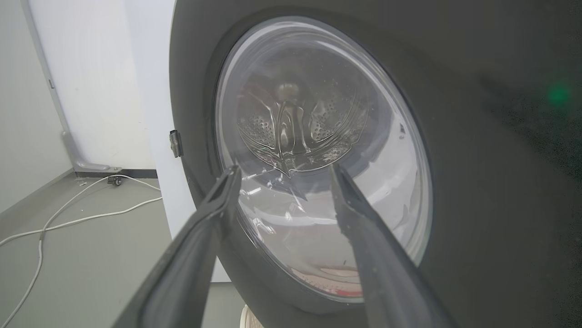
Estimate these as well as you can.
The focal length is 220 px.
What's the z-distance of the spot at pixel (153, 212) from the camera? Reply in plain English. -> From the viewpoint of this photo, the spot at pixel (153, 212) is 90.5 centimeters away.
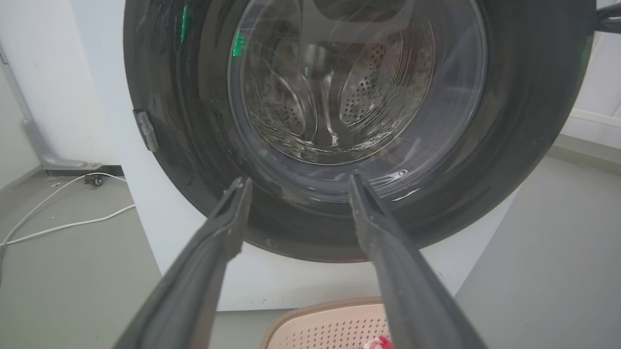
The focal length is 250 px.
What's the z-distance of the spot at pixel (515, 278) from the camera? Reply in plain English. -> From the viewpoint of this photo, the spot at pixel (515, 278) is 67.0 centimeters away.
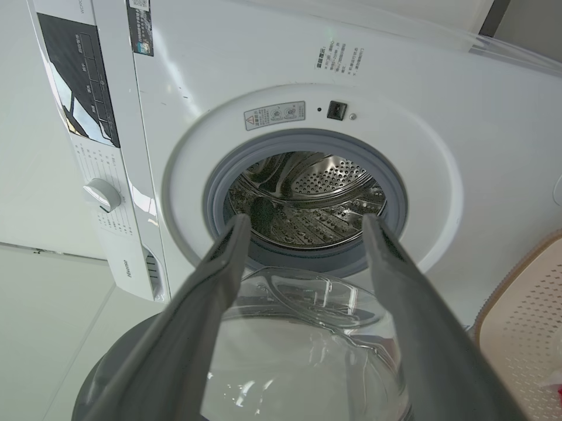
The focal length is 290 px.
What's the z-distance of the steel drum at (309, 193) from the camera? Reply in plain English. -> From the viewpoint of this photo, the steel drum at (309, 193) is 93.1 centimeters away.
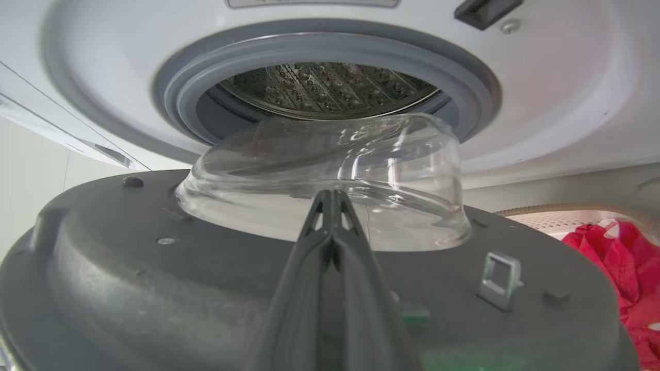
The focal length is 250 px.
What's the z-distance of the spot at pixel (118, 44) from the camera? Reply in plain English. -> From the viewpoint of this photo, the spot at pixel (118, 44) is 14.8 centimeters away.
